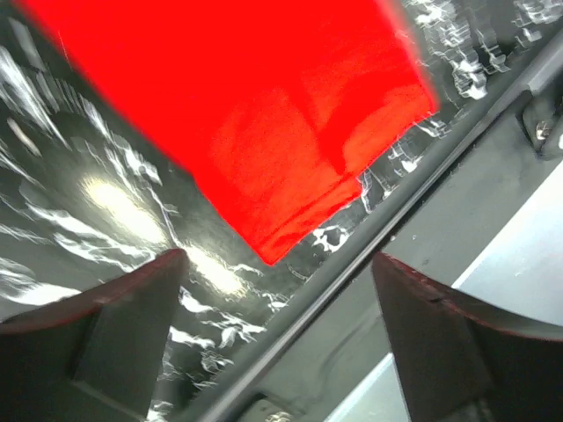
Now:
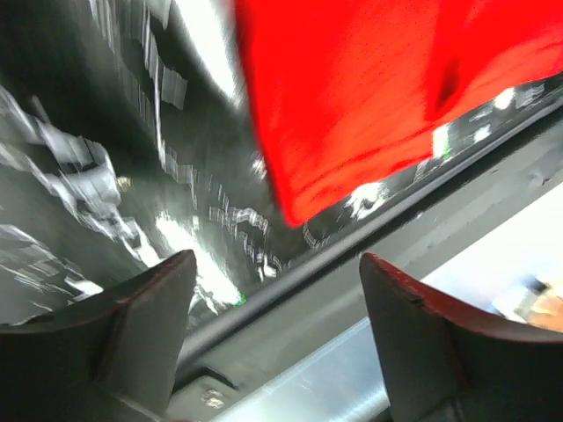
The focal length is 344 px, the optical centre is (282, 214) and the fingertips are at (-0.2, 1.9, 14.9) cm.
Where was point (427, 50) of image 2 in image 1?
[310, 139]
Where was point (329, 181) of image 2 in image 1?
[282, 232]
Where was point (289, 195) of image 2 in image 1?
[255, 247]
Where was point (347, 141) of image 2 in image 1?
[283, 206]
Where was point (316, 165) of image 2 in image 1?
[268, 225]
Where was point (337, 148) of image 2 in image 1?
[278, 211]
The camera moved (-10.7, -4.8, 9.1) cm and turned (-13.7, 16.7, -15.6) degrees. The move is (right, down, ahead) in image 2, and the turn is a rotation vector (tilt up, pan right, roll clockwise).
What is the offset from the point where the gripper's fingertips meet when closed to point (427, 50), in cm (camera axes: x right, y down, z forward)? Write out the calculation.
In image 1: (310, 139)
Lens distortion: small
With the camera's turn undone = (310, 139) rotated by (13.7, -16.7, 15.6) degrees = (241, 43)
Disparity in x = 241 - 427 = -186 px
Pixels from centre = 241 - 282 = -41 px
Depth = (focal length · move right - pixels from centre · move ahead) / disparity = (344 · (-10.7) - (-41) · 9.1) / (-186) = (-3680.8 - (-373.1)) / (-186) = -3307.7 / (-186) = 17.8 cm
Right of the camera = (x - centre x) · depth / focal length = (427 - 282) · 17.8 / 344 = 7.5 cm
Down from the camera = (y - centre y) · depth / focal length = (50 - 214) · 17.8 / 344 = -8.5 cm
From the fingertips = (right, down, depth) - fingertips = (7.5, -8.5, 17.8) - (-0.2, 1.9, 14.9) = (7.7, -10.4, 2.9) cm
Is that point where the fingertips would close? no
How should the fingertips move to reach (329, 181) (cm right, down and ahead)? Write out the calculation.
In image 1: (282, 232)
Lens distortion: small
With the camera's turn undone = (282, 232) rotated by (13.7, -16.7, 15.6) degrees = (185, 133)
Disparity in x = 185 - 329 = -144 px
Pixels from centre = 185 - 282 = -97 px
Depth = (focal length · move right - pixels from centre · move ahead) / disparity = (344 · (-10.7) - (-97) · 9.1) / (-144) = (-3680.8 - (-882.7)) / (-144) = -2798.1 / (-144) = 19.4 cm
Right of the camera = (x - centre x) · depth / focal length = (329 - 282) · 19.4 / 344 = 2.7 cm
Down from the camera = (y - centre y) · depth / focal length = (181 - 214) · 19.4 / 344 = -1.9 cm
From the fingertips = (right, down, depth) - fingertips = (2.7, -1.9, 19.4) - (-0.2, 1.9, 14.9) = (2.9, -3.8, 4.5) cm
Is that point where the fingertips would close? no
